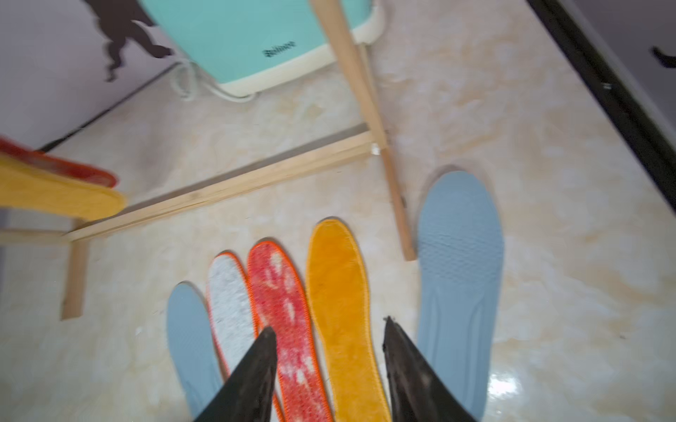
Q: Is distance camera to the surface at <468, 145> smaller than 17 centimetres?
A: No.
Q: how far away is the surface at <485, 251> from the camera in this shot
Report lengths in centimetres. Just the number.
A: 24.6
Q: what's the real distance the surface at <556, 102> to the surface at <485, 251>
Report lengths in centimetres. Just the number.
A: 17.0
